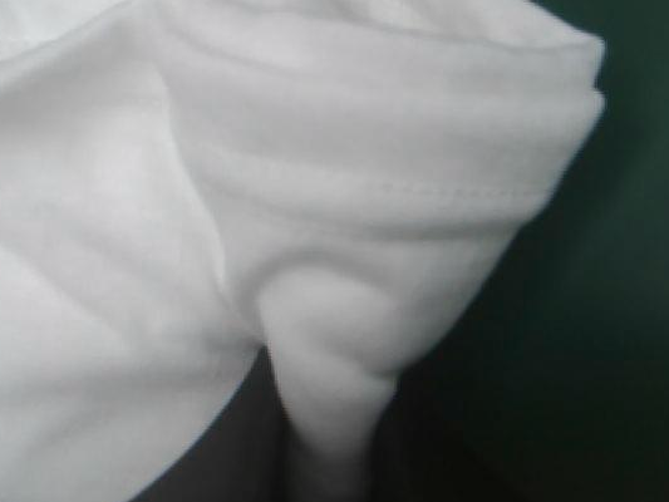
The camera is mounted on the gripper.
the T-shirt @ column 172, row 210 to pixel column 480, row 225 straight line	6 cm.
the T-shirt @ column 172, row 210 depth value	13 cm.
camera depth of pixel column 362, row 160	10 cm.
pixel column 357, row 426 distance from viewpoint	10 cm.
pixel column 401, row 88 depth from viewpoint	9 cm.
